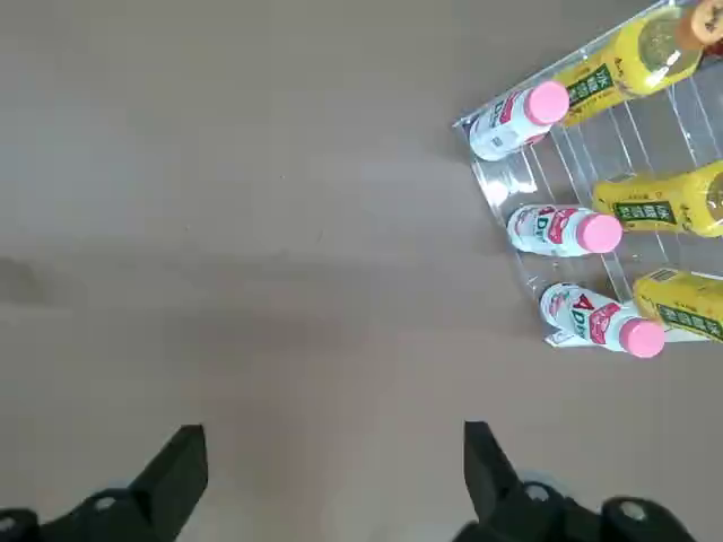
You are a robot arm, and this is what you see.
Centering the claw on the pink cap near column 548, row 101 means moving it 18.6 cm to the right and 18.9 cm up.
Relative to the end effector, the bottle near column 611, row 326 falls on the right.
